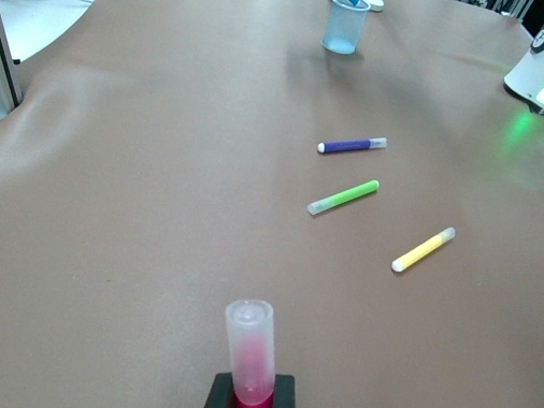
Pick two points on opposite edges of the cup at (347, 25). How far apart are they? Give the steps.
Actual size ~ 7.9 cm
Edge pixels: (328, 22), (362, 28)
Apparent size = sqrt((362 - 328)**2 + (28 - 22)**2) = 35 px
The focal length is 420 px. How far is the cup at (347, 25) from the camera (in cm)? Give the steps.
Distance = focal length * actual size / apparent size = 420 * 7.9 / 35 = 94.8 cm
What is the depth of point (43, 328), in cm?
38.4
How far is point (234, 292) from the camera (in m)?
0.454
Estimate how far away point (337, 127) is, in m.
0.730
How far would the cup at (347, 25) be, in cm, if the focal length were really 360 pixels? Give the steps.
Distance = focal length * actual size / apparent size = 360 * 7.9 / 35 = 81.3 cm
